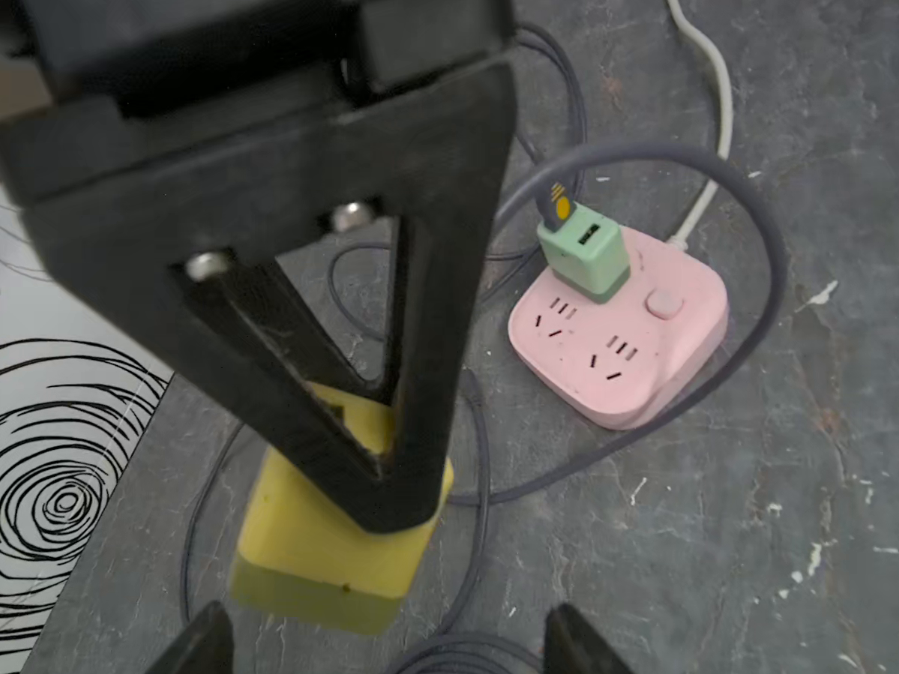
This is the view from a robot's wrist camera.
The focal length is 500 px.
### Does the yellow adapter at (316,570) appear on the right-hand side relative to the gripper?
No.

